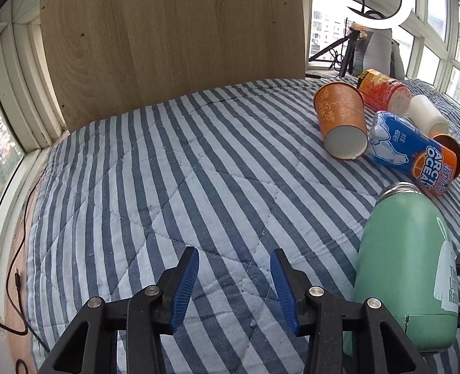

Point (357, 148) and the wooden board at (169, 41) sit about 35.2 cm from each other.
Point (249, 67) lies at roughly 37.2 cm from the camera.
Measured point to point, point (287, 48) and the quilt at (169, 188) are 40.8 cm apart.
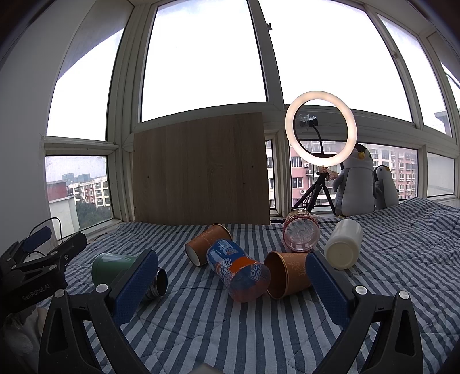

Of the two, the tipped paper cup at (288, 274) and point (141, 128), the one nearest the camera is the tipped paper cup at (288, 274).
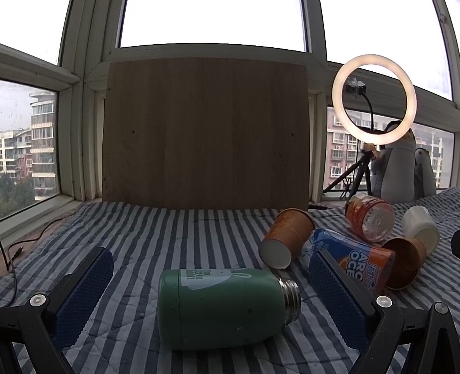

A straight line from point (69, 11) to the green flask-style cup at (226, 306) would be 82.8 cm long.
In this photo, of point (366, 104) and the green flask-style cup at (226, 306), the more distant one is point (366, 104).
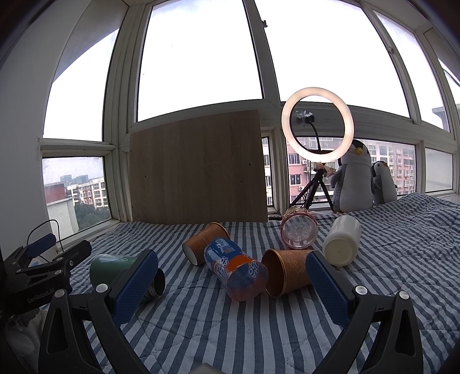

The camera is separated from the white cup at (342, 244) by 25.6 cm.
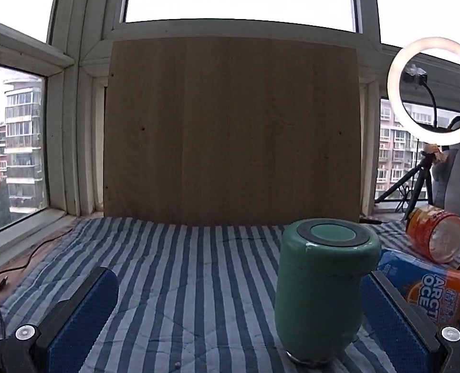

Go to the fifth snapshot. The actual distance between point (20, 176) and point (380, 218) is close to 81.2 cm.
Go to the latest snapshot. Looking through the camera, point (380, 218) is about 64.0 cm away.
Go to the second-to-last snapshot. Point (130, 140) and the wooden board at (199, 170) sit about 35.7 cm from each other.
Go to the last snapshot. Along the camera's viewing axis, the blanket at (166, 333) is 24.8 cm out.
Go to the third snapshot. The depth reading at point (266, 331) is 17.4 cm.
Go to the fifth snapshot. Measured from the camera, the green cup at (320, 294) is 18.3 cm away.
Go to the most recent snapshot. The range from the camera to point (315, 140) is 58.4 cm.
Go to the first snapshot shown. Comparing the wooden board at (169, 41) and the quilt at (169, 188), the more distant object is the wooden board.
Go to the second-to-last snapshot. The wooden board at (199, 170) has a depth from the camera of 61.9 cm.
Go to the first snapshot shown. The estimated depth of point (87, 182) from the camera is 20.4 cm.
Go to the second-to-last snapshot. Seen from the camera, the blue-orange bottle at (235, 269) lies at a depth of 21.4 cm.
